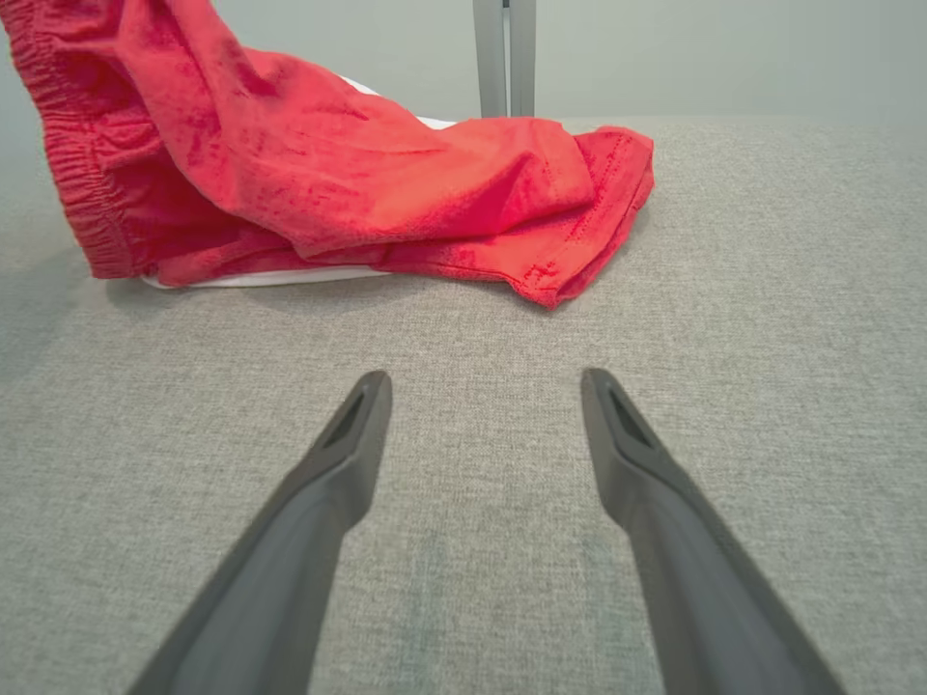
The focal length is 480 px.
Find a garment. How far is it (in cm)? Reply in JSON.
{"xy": [333, 164], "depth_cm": 20.4}
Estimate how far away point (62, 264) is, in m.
0.26
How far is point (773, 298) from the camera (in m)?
0.20
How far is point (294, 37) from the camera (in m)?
0.62
